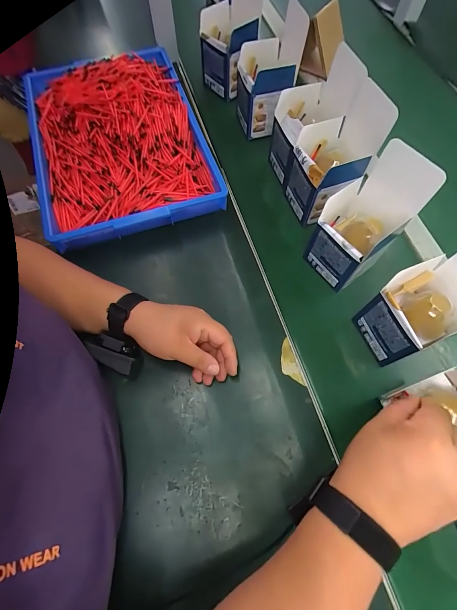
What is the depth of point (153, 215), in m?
0.51
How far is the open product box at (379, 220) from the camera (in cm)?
42.0
